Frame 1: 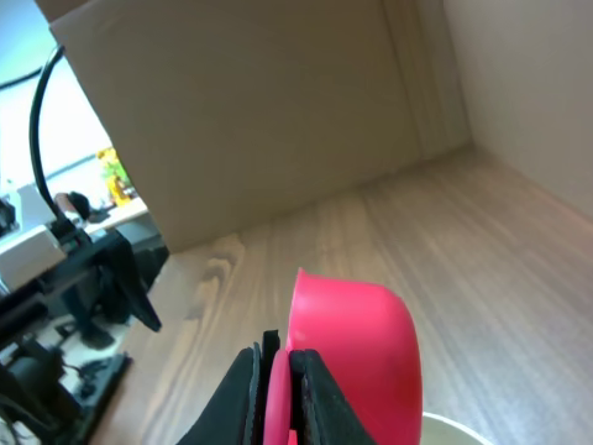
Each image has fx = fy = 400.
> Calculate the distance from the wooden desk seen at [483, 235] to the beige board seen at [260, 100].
533 millimetres
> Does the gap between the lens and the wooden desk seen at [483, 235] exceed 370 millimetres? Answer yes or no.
Yes
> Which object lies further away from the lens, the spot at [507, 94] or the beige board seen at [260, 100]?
The beige board seen at [260, 100]
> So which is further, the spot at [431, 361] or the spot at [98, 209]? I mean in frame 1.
The spot at [98, 209]
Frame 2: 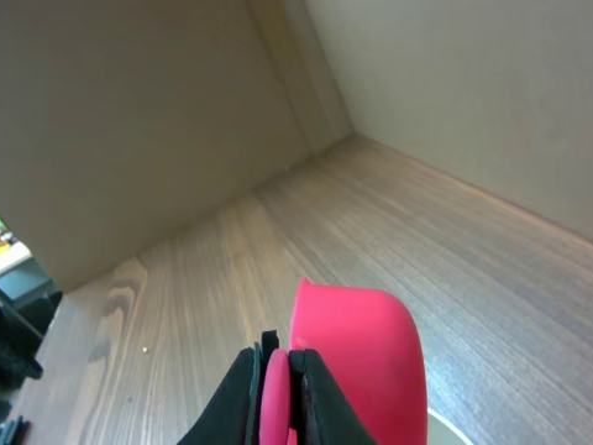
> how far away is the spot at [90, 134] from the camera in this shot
806 millimetres
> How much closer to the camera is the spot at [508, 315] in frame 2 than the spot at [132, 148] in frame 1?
556 millimetres
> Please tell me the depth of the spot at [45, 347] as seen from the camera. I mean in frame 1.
512 millimetres
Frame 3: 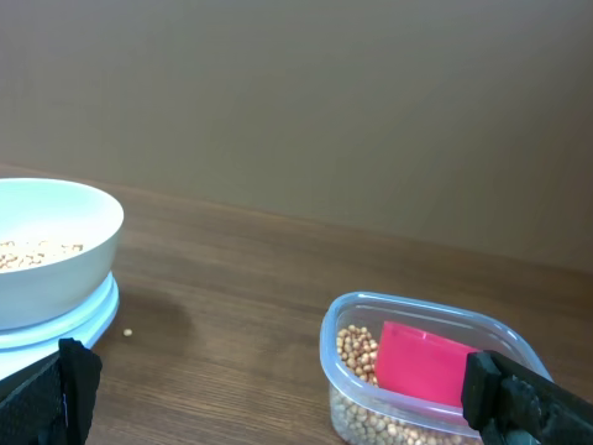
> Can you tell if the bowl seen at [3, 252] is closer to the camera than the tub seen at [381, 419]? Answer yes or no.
No
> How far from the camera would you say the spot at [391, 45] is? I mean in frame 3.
525 millimetres
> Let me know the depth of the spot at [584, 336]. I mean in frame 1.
402 millimetres
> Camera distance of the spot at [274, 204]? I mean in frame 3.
637 millimetres
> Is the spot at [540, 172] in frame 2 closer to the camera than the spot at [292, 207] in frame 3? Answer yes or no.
Yes
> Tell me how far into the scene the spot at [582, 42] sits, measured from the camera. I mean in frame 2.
308 millimetres
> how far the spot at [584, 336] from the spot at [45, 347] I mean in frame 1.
627 millimetres
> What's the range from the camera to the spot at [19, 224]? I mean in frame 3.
371 millimetres
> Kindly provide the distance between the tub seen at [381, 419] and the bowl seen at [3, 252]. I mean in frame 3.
337 millimetres
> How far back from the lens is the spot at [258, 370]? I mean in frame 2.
83 millimetres
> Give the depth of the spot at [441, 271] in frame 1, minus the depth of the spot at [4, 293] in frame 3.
314 millimetres
